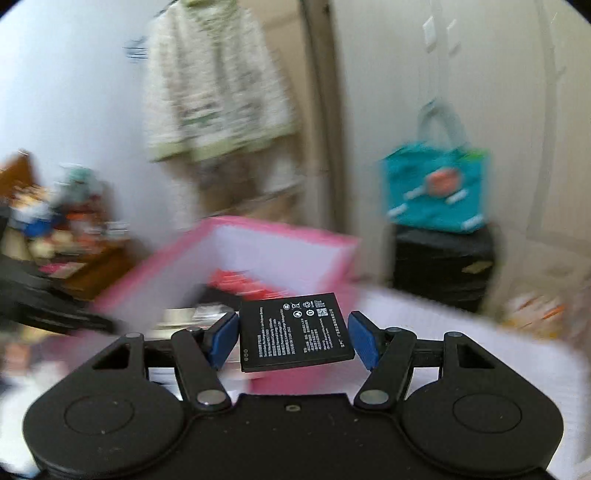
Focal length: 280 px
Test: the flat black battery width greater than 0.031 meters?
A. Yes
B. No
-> A
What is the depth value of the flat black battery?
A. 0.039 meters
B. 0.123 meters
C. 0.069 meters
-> B
